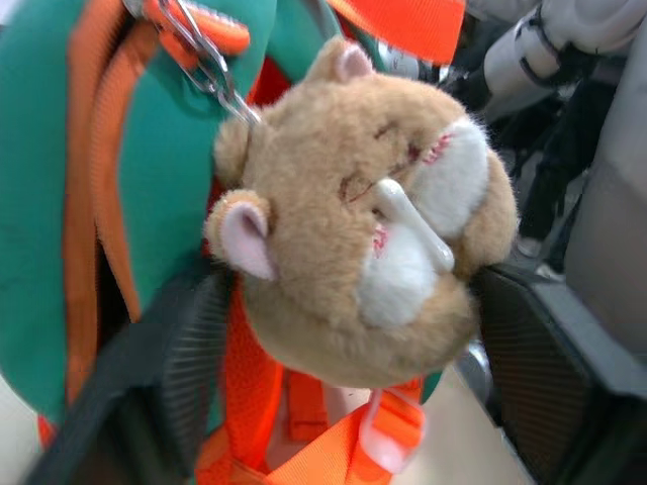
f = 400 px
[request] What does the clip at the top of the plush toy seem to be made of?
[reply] It seems to be made of shiny metal.
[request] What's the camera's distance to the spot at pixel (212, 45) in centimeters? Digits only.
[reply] 8.9
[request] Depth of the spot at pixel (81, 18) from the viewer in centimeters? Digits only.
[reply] 8.7
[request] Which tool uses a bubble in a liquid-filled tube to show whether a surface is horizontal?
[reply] A spirit level
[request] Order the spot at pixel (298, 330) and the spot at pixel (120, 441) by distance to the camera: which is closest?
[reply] spot at pixel (120, 441)
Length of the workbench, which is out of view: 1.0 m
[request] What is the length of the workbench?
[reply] 1.0 m
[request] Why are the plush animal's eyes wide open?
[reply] They aren't wide open; its eyes are stitched as closed, curved lines.
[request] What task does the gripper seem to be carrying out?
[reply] Grasping a plush keychain
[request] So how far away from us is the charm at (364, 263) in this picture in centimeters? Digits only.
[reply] 8.7
